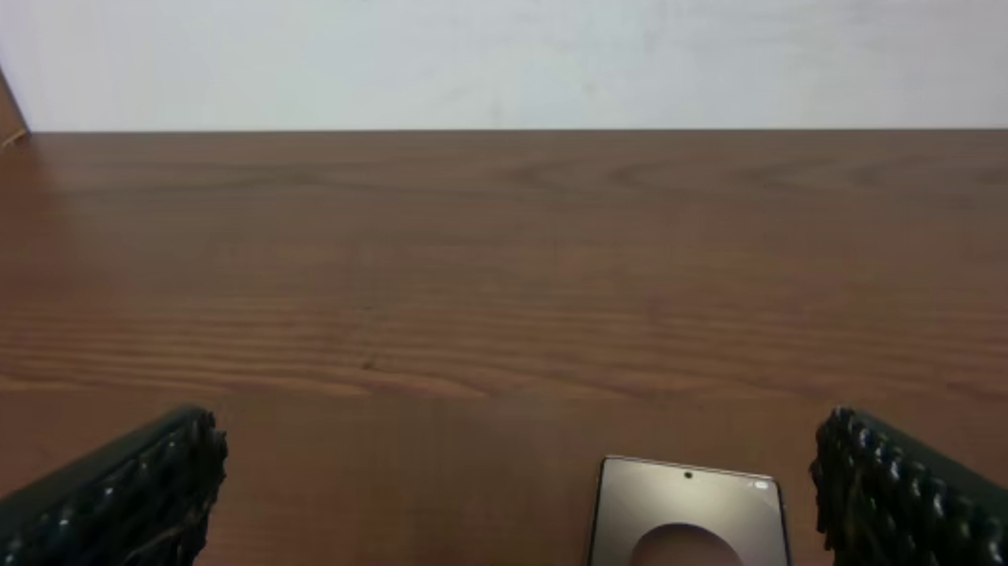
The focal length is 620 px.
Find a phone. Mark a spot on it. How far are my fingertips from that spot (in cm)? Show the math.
Where the fingertips would meet: pixel (518, 443), depth ≈ 9.5 cm
Phone: pixel (683, 515), depth ≈ 25.3 cm
Ahead = object depth − fingertip depth = 25.3 − 9.5 = 15.8 cm
Right of the fingertips ≈ 6.6 cm
Down from the fingertips ≈ 8.6 cm
Straight-line distance = √(ahead² + right² + down²) = √(15.8² + 6.6² + 8.6²) = 19.2 cm
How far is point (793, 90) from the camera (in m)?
0.590
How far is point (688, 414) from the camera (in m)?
0.310
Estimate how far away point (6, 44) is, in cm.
60.4
